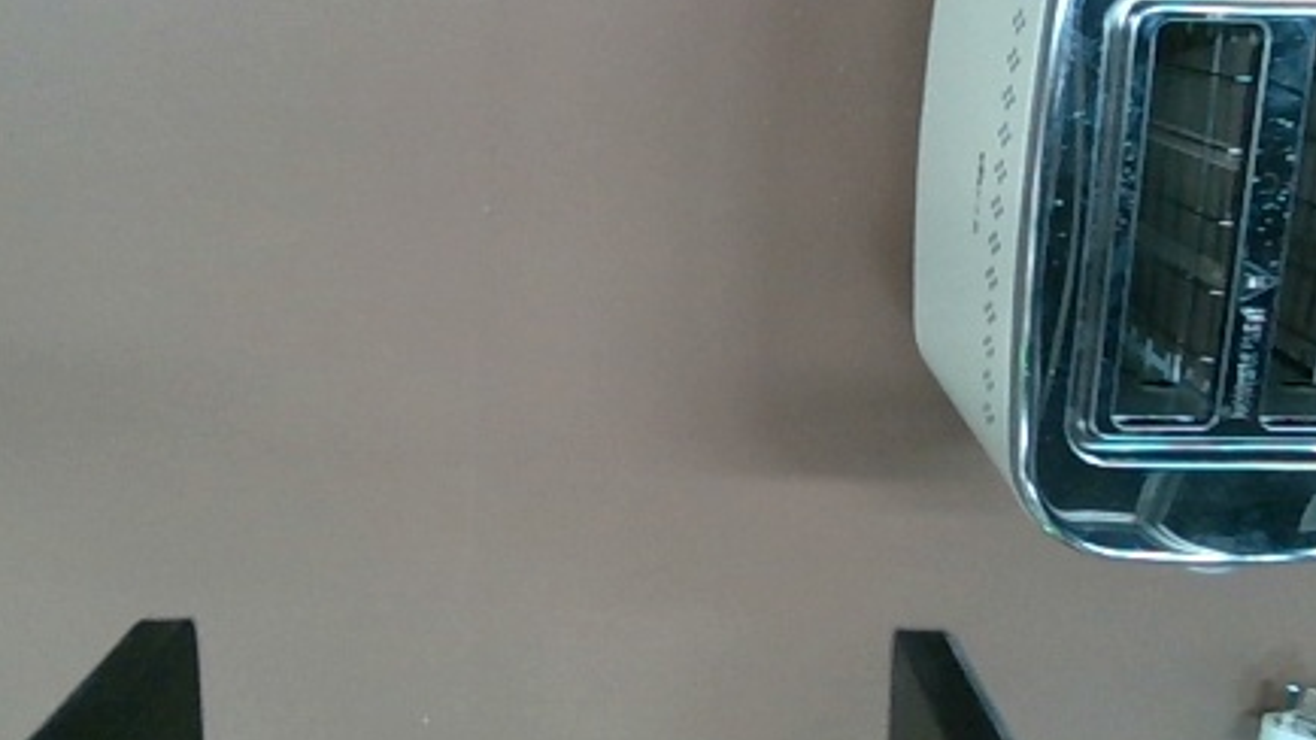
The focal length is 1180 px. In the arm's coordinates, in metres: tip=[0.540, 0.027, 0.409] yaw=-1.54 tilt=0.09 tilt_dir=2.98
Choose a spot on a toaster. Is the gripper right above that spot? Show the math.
Toaster: pixel (1220, 56)
Going straight down, the gripper lands at: (615, 174)
Offset right in the picture: about 0.209 m
Offset up in the picture: about 0.066 m
Picture right, in the arm's axes = (cos(yaw), sin(yaw)) = (cos(-1.54), sin(-1.54)) = (0.031, -1.000)
Picture up, in the arm's axes = (-sin(yaw), cos(yaw)) = (1.000, 0.031)
Move = offset right * picture right + offset up * picture up = 0.209 * (0.031, -1.000) + 0.066 * (1.000, 0.031) = (0.072, -0.207) m
Goal = tip + move = (0.540, 0.027) + (0.072, -0.207) = (0.612, -0.180) m
Length of the move = sqrt(0.072^2 + (-0.207)^2) = 0.219 m
Lined up (within 0.02 m)? 0.219 >= 0.02, so no
